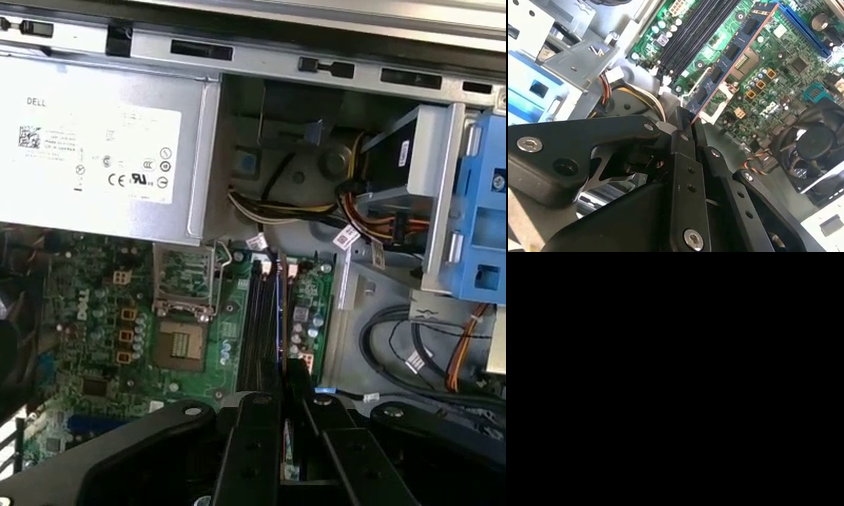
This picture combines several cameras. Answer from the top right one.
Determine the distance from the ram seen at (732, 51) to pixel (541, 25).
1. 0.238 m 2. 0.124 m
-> 2
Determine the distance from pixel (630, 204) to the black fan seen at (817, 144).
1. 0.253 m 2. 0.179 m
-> 1
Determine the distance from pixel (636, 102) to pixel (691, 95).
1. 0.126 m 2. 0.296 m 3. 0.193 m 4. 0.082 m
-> 4
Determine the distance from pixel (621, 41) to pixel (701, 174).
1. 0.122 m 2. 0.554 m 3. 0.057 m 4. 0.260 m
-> 4
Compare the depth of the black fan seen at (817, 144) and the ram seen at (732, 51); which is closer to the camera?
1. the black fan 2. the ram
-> 2
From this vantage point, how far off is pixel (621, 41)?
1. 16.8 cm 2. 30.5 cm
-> 2
